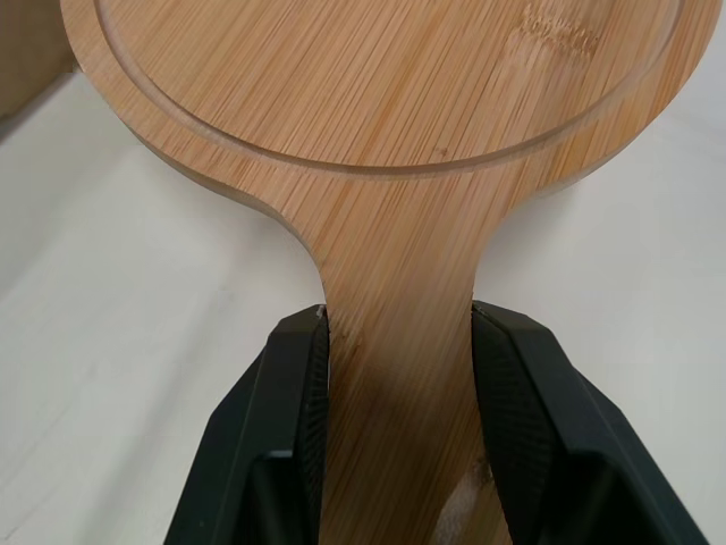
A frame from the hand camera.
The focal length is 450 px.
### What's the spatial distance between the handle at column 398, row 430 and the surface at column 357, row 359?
About 0.6 inches.

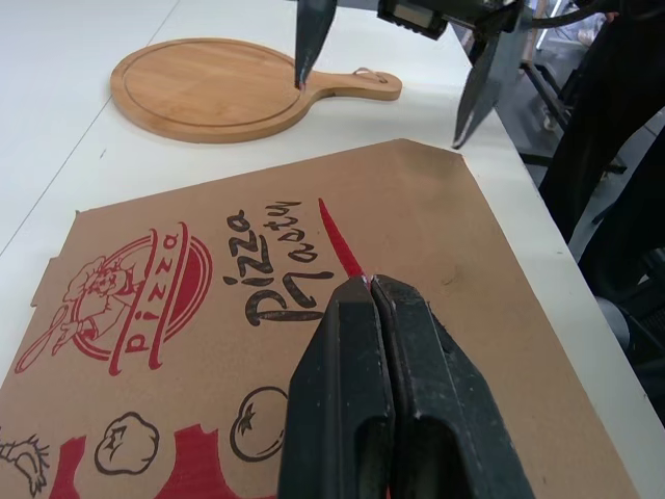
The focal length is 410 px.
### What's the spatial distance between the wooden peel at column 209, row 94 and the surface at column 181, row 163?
About 3.9 inches.

